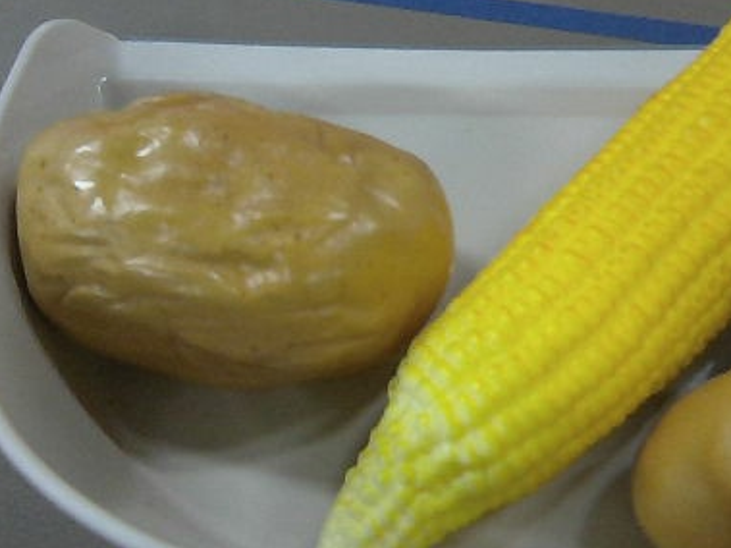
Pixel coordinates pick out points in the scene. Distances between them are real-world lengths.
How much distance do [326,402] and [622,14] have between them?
15.0 centimetres

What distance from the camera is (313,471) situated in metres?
0.20

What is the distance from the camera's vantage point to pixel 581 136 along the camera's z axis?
0.790ft

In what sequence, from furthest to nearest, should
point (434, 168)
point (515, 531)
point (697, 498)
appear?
point (434, 168), point (515, 531), point (697, 498)

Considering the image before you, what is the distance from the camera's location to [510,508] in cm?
19.3

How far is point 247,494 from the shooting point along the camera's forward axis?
200 mm

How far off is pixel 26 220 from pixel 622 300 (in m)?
0.12

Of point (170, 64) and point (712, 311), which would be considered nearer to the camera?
point (712, 311)

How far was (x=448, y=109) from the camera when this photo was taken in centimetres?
24.7

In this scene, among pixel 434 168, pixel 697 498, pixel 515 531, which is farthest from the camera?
pixel 434 168

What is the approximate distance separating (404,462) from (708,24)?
0.17 metres

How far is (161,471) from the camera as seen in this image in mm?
205

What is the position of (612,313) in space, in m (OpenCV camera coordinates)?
(0.048, 0.008, 0.172)

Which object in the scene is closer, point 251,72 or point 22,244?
point 22,244

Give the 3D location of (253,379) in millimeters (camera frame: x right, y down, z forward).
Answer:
(-23, 22, 195)

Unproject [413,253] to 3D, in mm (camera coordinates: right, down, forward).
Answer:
(10, -4, 187)

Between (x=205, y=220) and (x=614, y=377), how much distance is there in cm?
8.6

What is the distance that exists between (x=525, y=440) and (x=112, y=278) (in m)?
0.09

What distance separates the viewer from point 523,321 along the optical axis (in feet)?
0.57

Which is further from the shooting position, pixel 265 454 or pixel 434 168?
pixel 434 168

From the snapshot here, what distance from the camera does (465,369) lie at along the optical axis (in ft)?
0.56

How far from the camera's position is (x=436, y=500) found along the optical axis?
174 millimetres

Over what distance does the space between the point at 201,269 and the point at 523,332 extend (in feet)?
0.21
